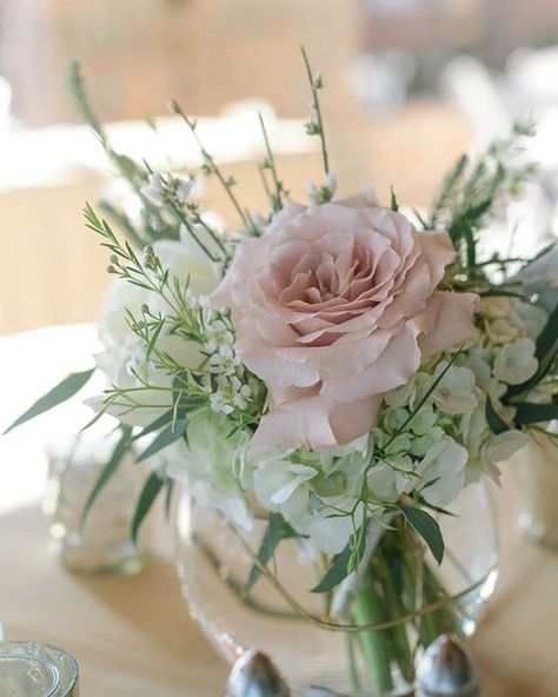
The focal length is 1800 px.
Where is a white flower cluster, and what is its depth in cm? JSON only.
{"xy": [394, 439], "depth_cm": 66.9}
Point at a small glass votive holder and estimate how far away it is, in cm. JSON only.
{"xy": [104, 512], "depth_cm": 90.9}
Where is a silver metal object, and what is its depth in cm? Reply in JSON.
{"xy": [447, 670], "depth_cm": 69.1}
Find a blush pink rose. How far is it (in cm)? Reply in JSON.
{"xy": [339, 314], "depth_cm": 65.8}
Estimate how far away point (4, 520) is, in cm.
97.1
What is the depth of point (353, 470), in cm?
67.8
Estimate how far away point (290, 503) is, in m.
0.684
